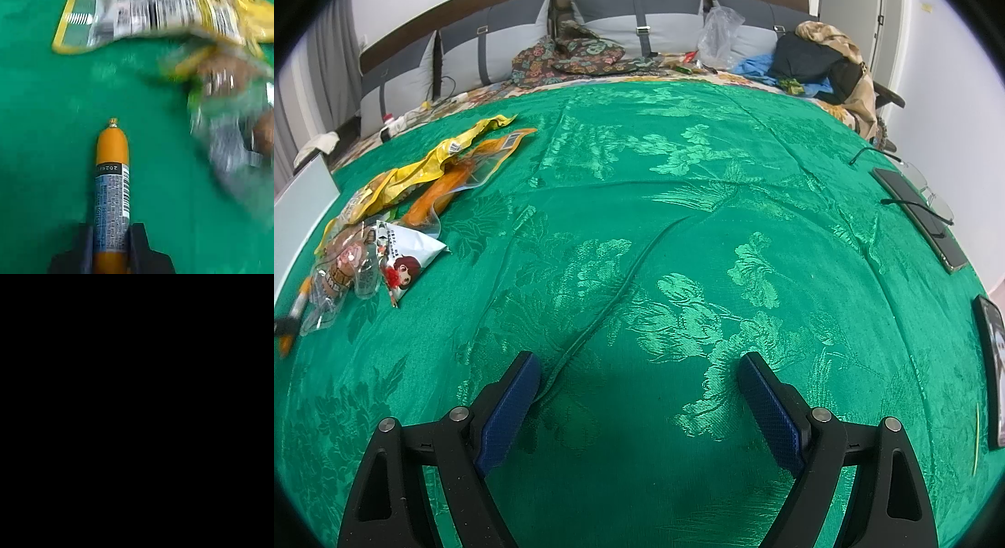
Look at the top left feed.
Tell me how wide the blue label at (112, 186) is. Answer in mm. Answer in JSON.
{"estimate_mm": 15}
What distance separates the long yellow packet at (175, 13) from the camera (mm)? Answer in JSON.
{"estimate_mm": 157}
